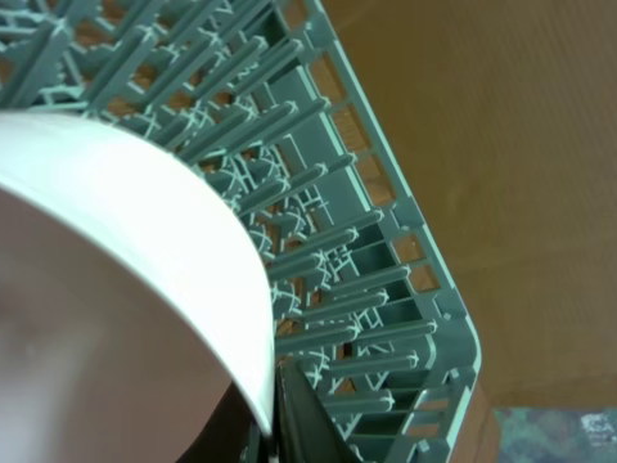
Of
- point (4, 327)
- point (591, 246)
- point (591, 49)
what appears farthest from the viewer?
point (591, 246)

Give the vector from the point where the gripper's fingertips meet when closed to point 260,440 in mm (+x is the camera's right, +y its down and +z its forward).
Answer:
(1, 1, -25)

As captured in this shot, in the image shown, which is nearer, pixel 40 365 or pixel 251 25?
pixel 40 365

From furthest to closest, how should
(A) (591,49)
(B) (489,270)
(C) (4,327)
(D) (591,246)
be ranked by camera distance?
(B) (489,270), (D) (591,246), (A) (591,49), (C) (4,327)

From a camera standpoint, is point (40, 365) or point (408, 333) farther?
point (408, 333)

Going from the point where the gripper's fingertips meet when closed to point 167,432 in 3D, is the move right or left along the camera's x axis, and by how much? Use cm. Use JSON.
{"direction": "left", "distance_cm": 3.4}

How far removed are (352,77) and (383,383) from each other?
0.284 m

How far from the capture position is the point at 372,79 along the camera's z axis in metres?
0.559

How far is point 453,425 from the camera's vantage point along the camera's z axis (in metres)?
0.310

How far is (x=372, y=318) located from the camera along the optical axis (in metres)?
0.423

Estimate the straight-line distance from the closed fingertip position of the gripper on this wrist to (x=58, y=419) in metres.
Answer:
0.082

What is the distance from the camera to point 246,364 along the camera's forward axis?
0.245 ft

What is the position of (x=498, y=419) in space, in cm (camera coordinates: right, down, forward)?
(27.4, 27.5, 63.4)

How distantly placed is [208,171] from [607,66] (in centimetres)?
41.5

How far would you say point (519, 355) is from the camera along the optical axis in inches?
23.05

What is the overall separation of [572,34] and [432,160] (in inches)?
7.45

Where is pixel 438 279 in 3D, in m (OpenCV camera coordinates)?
(0.118, 0.044, 0.393)

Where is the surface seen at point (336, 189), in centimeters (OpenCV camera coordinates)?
(2.6, -4.1, 41.2)

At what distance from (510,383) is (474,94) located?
1.293 ft

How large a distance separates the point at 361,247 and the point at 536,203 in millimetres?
243

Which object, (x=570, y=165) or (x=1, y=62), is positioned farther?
(x=570, y=165)

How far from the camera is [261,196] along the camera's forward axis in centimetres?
33.9

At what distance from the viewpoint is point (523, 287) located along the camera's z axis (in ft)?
1.819

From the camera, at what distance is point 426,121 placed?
54.7cm

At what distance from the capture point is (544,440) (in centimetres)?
61.5

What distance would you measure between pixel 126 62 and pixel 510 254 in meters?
0.498

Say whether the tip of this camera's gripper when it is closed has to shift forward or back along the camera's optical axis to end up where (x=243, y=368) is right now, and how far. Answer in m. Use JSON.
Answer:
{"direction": "back", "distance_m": 0.021}
